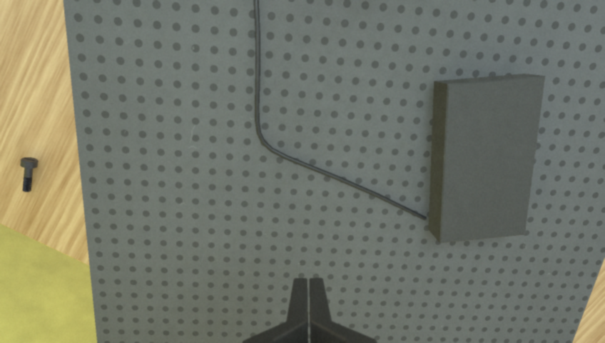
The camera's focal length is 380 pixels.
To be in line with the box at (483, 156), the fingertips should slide 114 mm right.
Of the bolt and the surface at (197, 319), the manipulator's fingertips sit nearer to the surface at (197, 319).
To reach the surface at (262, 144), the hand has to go left.
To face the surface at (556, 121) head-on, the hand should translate 175 mm right and 63 mm up.
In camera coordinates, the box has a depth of 244 mm.
